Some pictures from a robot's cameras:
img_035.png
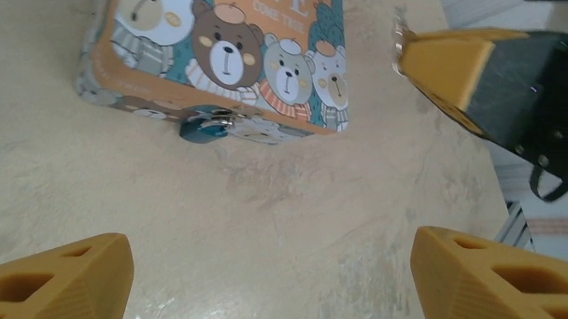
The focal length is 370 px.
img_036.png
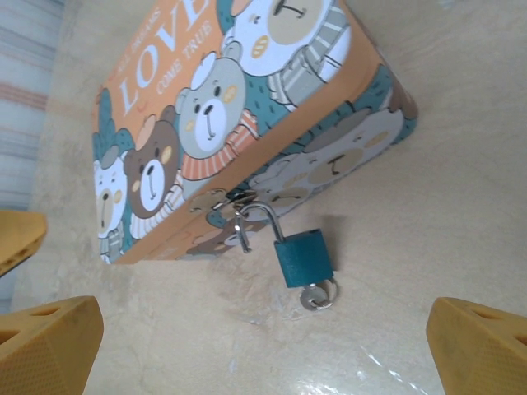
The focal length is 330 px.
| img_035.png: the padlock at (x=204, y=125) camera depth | 242 mm |
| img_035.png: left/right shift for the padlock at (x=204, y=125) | 42 mm to the left |
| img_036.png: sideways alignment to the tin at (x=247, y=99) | 7 mm to the left |
